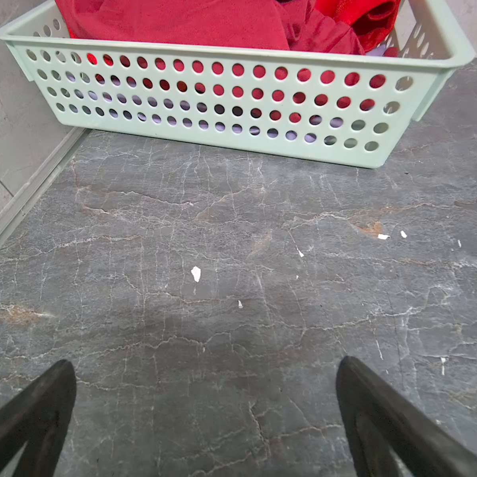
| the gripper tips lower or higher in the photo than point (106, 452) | Higher. |
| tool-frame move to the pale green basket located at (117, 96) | 75 mm left, 80 mm up and 199 mm forward. |
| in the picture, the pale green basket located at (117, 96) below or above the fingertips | Above. |
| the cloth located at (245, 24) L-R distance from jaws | 31 mm right. |
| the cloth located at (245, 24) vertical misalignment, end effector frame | 125 mm up. |
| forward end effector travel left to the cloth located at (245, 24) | 172 mm. |
